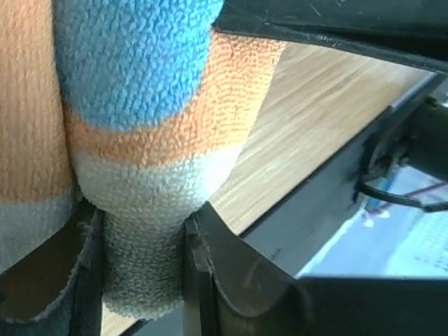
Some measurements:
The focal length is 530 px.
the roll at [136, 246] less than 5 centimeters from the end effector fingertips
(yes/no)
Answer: Yes.
